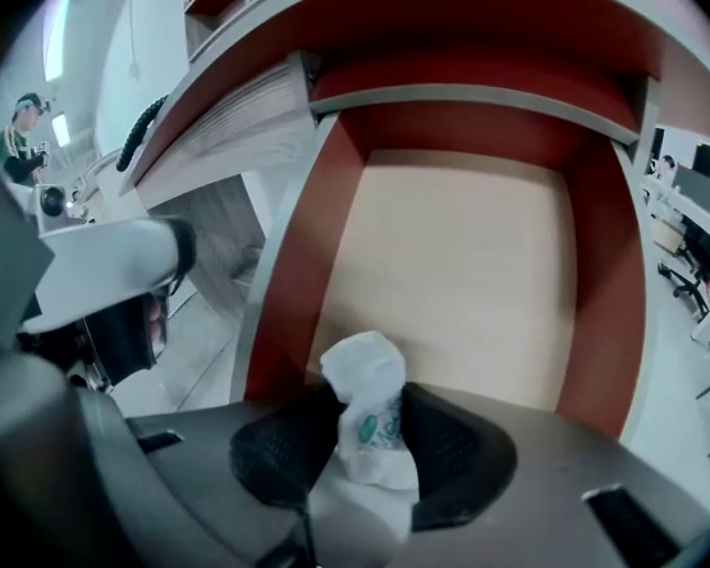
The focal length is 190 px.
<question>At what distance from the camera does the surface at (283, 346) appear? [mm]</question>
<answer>116</answer>
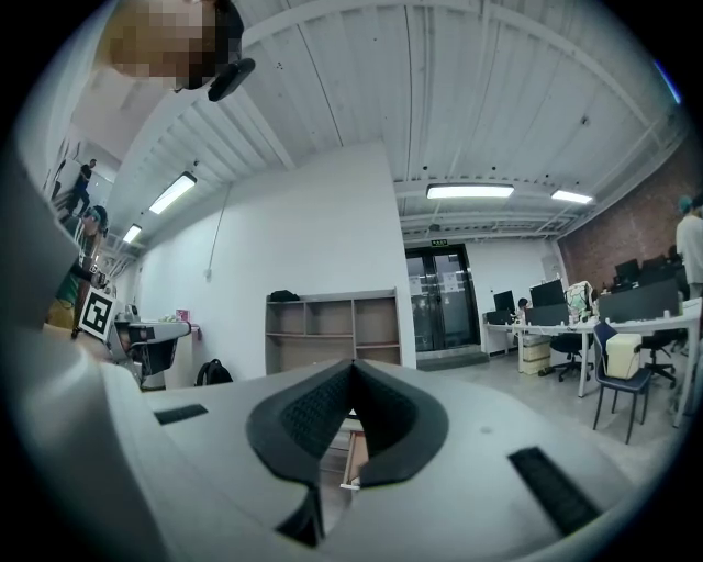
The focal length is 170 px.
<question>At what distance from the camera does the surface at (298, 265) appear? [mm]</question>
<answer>1238</answer>
